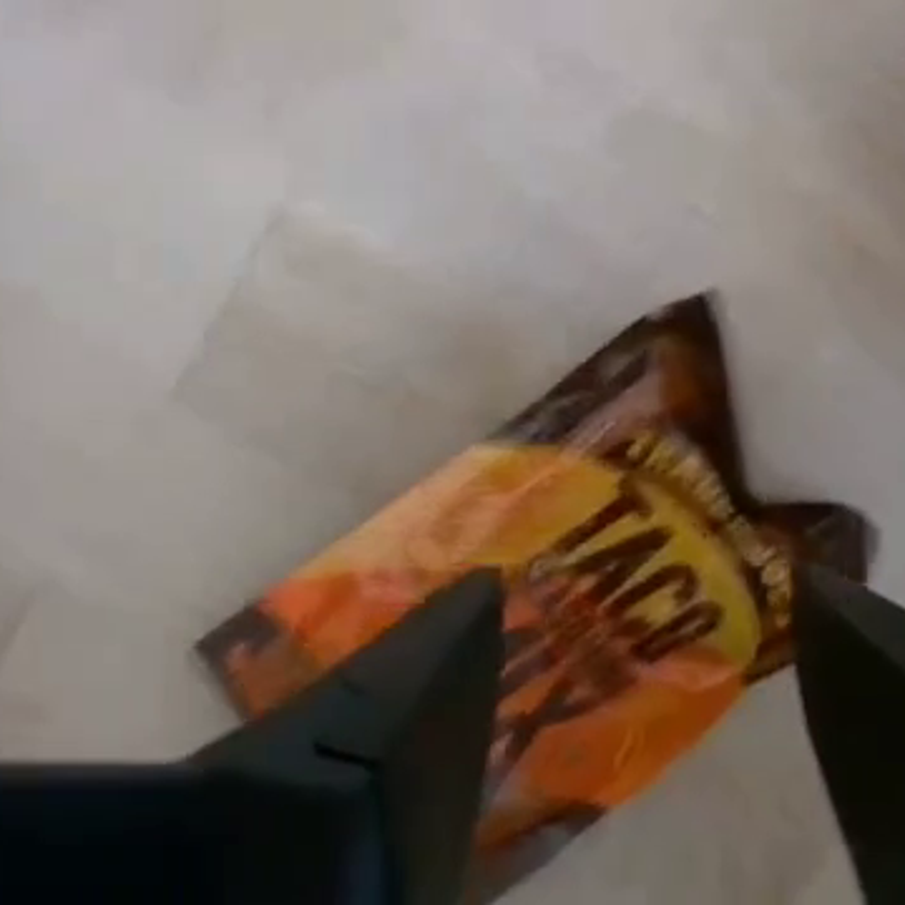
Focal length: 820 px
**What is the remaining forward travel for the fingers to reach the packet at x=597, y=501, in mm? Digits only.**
36

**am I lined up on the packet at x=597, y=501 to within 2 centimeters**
yes

